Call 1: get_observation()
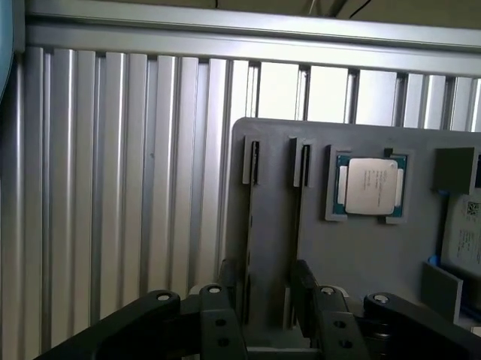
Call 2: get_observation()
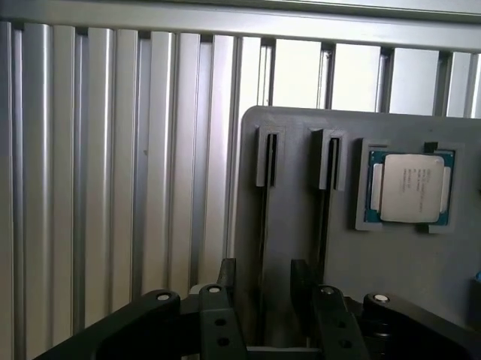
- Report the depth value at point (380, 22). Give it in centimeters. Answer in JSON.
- {"answer_cm": 19.7}
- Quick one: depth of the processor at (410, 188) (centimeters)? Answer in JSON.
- {"answer_cm": 18.0}
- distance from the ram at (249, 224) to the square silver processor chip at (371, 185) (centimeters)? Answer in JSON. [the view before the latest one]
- {"answer_cm": 9.6}
